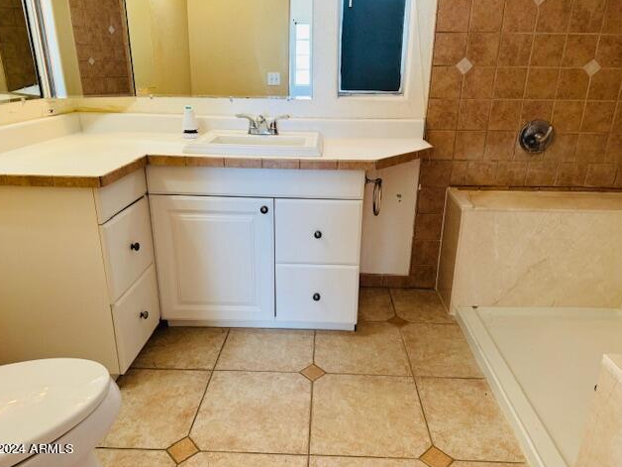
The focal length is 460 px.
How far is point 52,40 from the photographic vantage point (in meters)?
1.98

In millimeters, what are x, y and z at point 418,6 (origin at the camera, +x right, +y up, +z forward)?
(478, 1008, 2036)

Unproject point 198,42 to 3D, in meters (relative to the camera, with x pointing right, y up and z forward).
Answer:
(-0.51, 0.87, 2.09)

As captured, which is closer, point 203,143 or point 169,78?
point 203,143

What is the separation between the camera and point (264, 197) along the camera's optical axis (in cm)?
182

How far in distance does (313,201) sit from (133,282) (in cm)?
75

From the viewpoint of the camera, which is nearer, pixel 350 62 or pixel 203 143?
pixel 203 143

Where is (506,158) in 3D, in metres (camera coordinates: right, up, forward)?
(0.96, 0.37, 2.25)

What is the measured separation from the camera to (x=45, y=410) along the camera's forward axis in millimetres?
984

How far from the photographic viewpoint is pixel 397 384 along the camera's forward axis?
5.75 ft

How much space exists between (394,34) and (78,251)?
1650 millimetres

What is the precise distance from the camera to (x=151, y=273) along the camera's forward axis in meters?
1.88

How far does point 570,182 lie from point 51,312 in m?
2.36

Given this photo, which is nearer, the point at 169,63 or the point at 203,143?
the point at 203,143

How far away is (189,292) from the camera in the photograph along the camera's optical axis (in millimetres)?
1968

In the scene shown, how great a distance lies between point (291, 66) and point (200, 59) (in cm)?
42

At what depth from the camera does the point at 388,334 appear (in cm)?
207

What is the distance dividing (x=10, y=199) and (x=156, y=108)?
947mm

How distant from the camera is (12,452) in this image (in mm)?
891

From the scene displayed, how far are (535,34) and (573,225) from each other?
34.2 inches

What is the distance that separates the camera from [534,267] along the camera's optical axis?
6.99ft
